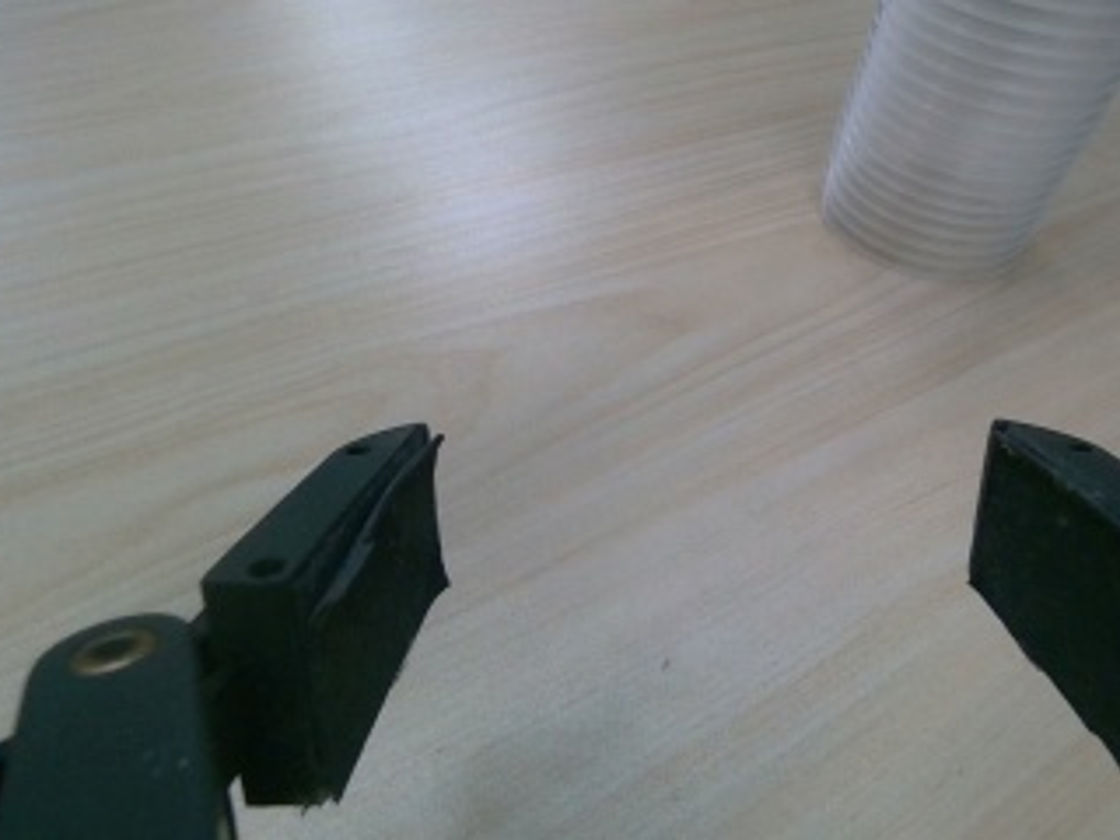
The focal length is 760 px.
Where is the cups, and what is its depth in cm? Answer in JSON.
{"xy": [985, 134], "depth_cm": 20.2}
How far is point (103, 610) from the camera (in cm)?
14.9
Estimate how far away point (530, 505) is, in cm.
17.3
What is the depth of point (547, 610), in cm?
15.8
